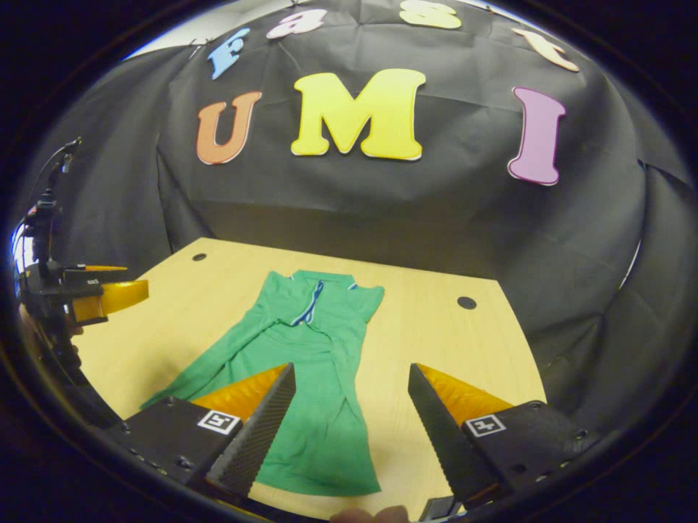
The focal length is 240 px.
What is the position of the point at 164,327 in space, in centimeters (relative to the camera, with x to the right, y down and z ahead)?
(-40.2, 15.9, 36.6)

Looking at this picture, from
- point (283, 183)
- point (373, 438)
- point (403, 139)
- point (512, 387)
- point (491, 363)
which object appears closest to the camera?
point (373, 438)

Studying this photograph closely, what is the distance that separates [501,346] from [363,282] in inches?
14.88

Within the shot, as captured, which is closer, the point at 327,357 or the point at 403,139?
the point at 327,357

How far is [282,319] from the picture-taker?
1.404ft

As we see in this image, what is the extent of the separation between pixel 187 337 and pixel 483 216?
2.457 feet

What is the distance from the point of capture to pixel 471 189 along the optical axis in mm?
483

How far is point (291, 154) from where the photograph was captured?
570 millimetres

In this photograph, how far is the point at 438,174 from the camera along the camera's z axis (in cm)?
49.1

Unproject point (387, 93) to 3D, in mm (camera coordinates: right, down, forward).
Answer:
(91, -469, 419)

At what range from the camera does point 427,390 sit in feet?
0.336

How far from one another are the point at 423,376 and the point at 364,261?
58.7 cm

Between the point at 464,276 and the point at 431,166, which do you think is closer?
the point at 431,166

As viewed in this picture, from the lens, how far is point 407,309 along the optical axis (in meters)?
0.497

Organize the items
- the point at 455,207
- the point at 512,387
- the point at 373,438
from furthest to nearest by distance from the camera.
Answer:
the point at 455,207, the point at 512,387, the point at 373,438

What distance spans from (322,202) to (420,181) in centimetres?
26.6

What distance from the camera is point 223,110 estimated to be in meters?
0.530

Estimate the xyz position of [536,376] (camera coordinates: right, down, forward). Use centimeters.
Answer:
(36.2, 25.0, 28.2)

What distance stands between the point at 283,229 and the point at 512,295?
762 millimetres

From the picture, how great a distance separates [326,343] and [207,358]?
8.62 inches

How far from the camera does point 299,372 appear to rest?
331mm

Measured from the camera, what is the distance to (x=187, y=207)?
753 millimetres
